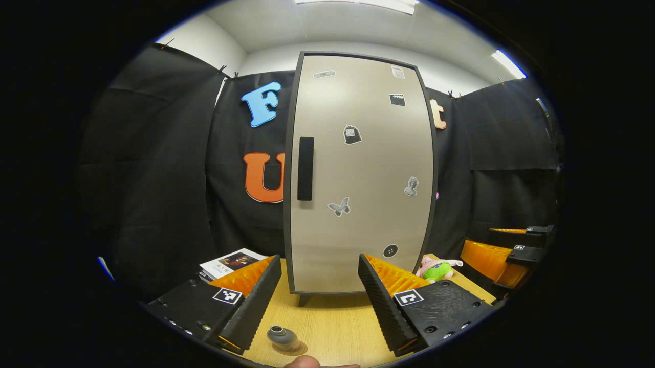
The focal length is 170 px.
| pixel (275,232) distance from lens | 792 millimetres |
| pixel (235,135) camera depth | 796 millimetres |
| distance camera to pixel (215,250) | 767 millimetres |
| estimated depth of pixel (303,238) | 356 millimetres |
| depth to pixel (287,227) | 354 millimetres |
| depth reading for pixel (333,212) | 355 millimetres |
